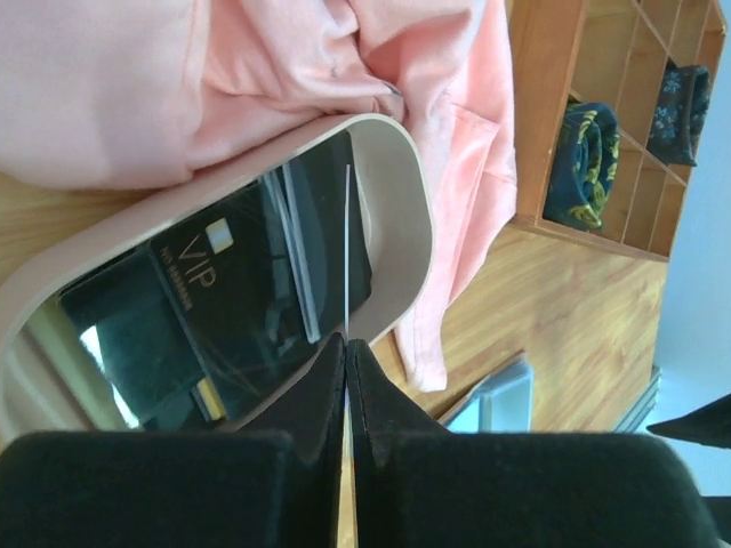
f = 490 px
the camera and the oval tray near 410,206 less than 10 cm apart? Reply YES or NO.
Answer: NO
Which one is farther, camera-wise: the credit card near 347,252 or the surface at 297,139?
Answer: credit card near 347,252
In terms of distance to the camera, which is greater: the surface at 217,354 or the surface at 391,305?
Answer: surface at 391,305
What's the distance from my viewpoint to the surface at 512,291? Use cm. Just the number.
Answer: 41.6
